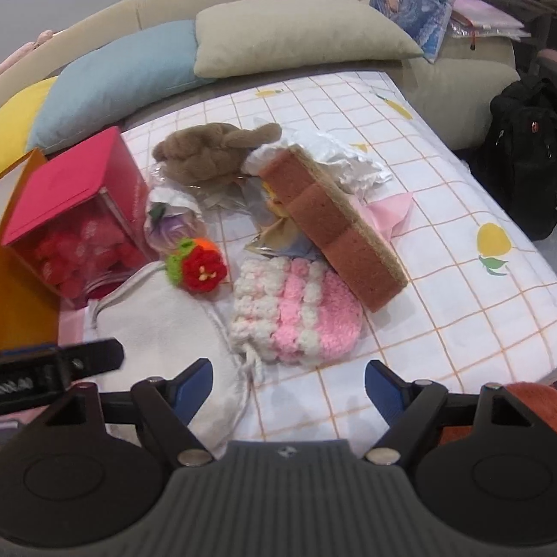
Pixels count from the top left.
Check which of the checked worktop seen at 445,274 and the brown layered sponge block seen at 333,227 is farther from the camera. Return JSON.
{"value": "checked worktop"}

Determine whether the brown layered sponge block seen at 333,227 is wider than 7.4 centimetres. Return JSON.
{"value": false}

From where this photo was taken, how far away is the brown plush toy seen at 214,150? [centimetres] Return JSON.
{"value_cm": 25.6}

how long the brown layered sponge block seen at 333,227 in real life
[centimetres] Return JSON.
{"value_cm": 11.4}

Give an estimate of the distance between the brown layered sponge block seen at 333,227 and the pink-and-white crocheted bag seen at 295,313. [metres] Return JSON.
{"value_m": 0.066}

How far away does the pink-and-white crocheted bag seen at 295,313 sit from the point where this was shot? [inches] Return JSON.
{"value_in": 8.7}

